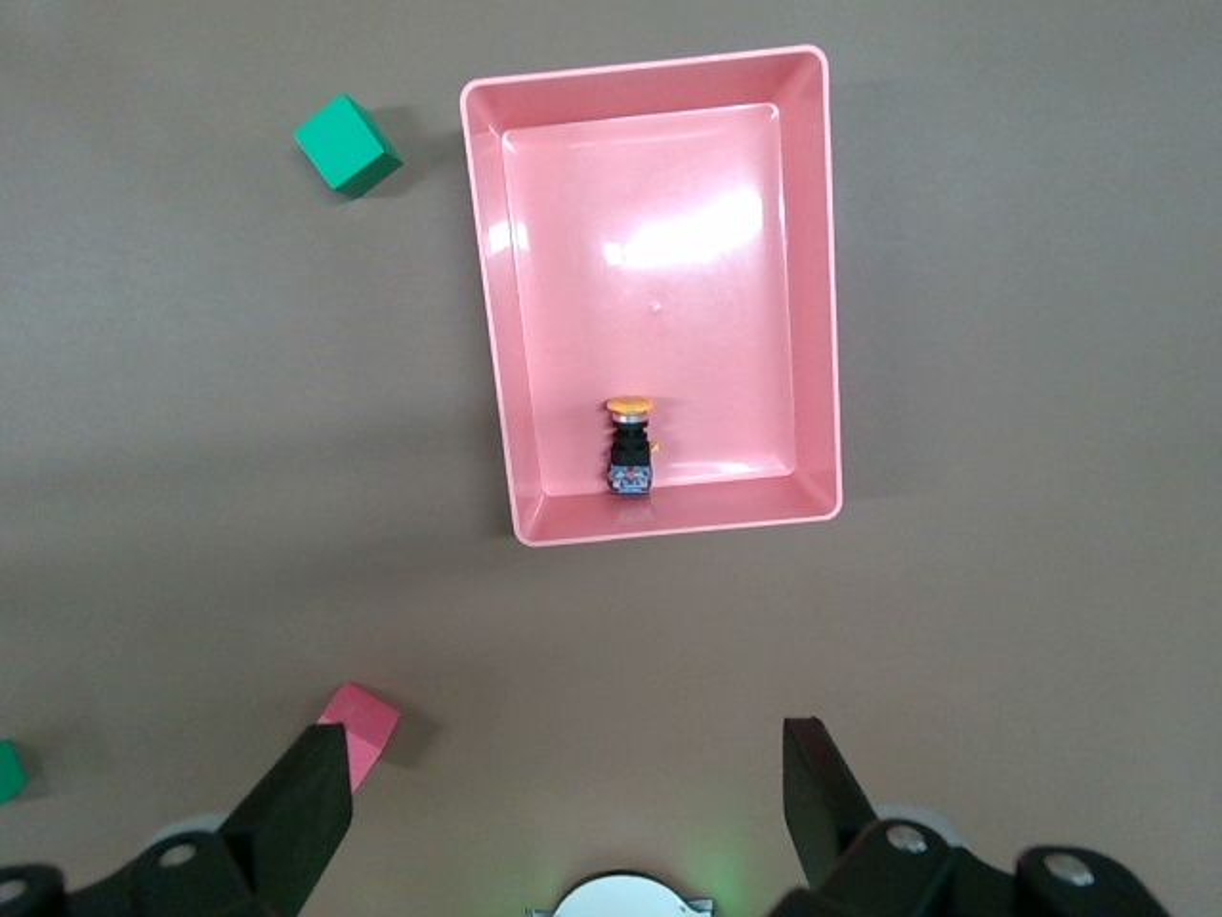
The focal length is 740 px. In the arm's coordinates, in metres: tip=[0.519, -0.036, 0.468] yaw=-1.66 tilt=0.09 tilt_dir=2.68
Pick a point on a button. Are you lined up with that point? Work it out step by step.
Button: at (631, 442)
Where the gripper would land: (615, 423)
Gap right in the picture ≈ 0.012 m
Gap up in the picture ≈ -0.016 m
Picture right, in the arm's axes = (cos(yaw), sin(yaw)) = (cos(-1.66), sin(-1.66)) = (-0.089, -0.996)
Picture up, in the arm's axes = (-sin(yaw), cos(yaw)) = (0.996, -0.089)
Move = gap right * picture right + gap up * picture up = 0.012 * (-0.089, -0.996) + (-0.016) * (0.996, -0.089) = (-0.017, -0.011) m
New position = tip + move = (0.519, -0.036) + (-0.017, -0.011) = (0.502, -0.047) m
Length of the move = sqrt((-0.017)^2 + (-0.011)^2) = 0.02025 m
Lined up (within 0.02 m)? 0.02025 >= 0.02, so no
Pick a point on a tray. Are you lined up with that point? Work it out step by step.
Tray: at (495, 306)
Where the gripper would land: (615, 423)
Gap right in the picture ≈ -0.083 m
Gap up in the picture ≈ 0.094 m
Picture right, in the arm's axes = (cos(yaw), sin(yaw)) = (cos(-1.66), sin(-1.66)) = (-0.089, -0.996)
Picture up, in the arm's axes = (-sin(yaw), cos(yaw)) = (0.996, -0.089)
Move = gap right * picture right + gap up * picture up = -0.083 * (-0.089, -0.996) + 0.094 * (0.996, -0.089) = (0.101, 0.074) m
New position = tip + move = (0.519, -0.036) + (0.101, 0.074) = (0.620, 0.038) m
Length of the move = sqrt(0.101^2 + 0.074^2) = 0.125 m
Lined up (within 0.02 m)? 0.125 >= 0.02, so no
